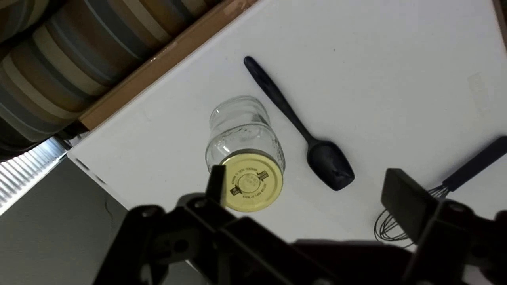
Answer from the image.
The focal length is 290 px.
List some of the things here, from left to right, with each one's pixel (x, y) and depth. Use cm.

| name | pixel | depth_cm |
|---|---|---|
| striped couch | [71, 59] | 41.6 |
| glass jar | [243, 139] | 29.2 |
| black spoon | [327, 160] | 44.5 |
| black whisk | [386, 228] | 54.6 |

